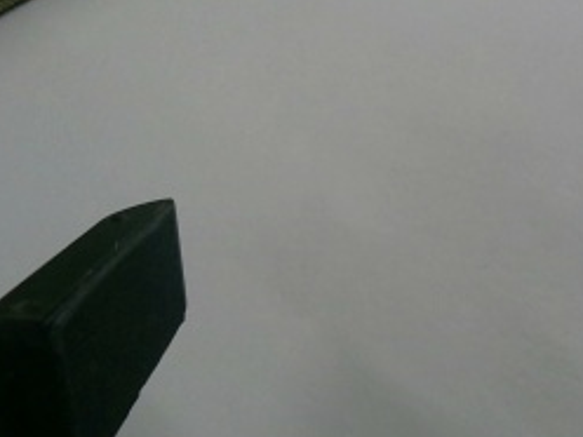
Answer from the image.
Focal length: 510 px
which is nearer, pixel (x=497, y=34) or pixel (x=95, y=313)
Pixel (x=95, y=313)
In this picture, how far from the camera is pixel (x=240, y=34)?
307 mm
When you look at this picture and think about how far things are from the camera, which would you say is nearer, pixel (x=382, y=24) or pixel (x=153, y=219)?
Pixel (x=153, y=219)
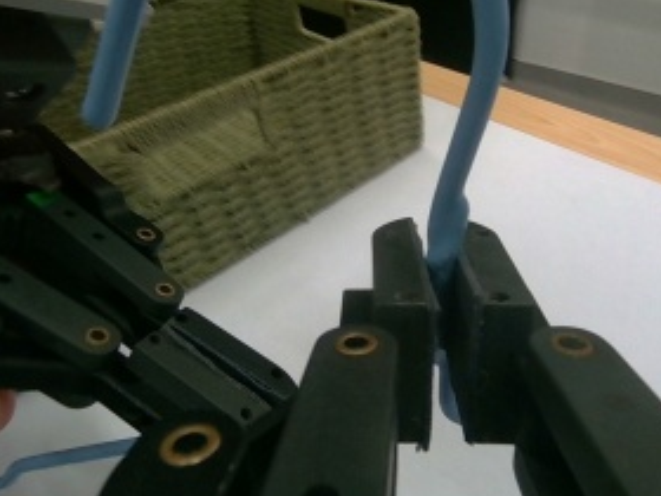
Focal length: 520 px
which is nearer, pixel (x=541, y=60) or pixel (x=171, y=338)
Pixel (x=171, y=338)
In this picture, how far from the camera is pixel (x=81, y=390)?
122 mm
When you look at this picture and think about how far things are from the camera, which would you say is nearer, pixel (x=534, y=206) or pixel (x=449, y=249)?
Pixel (x=449, y=249)
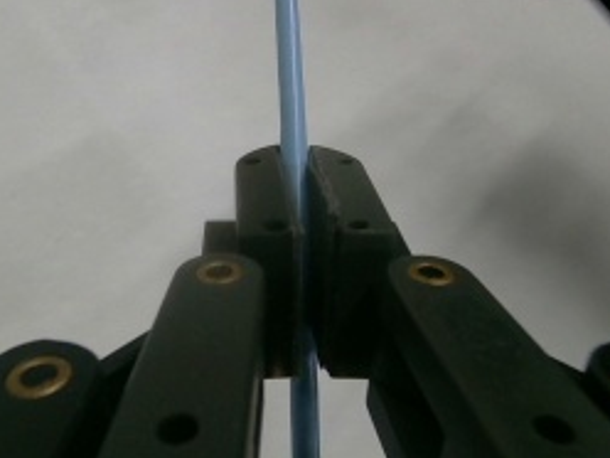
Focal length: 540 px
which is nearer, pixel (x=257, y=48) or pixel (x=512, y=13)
Pixel (x=257, y=48)
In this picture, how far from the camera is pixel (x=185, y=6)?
205 mm
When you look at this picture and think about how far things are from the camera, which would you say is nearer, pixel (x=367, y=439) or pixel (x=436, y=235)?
Pixel (x=367, y=439)
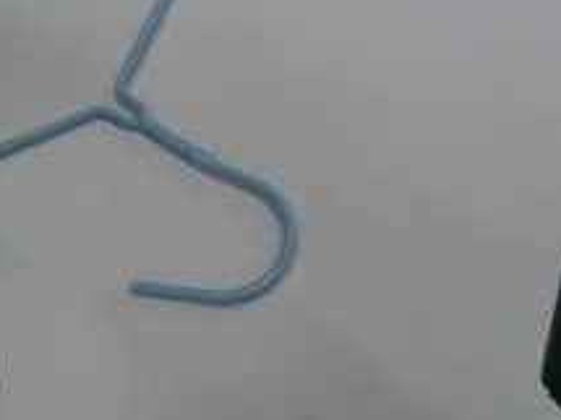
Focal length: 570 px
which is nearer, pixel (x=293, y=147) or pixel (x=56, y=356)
Pixel (x=56, y=356)
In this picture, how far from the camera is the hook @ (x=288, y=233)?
199 mm
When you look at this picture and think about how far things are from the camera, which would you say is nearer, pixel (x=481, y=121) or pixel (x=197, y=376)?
Pixel (x=197, y=376)
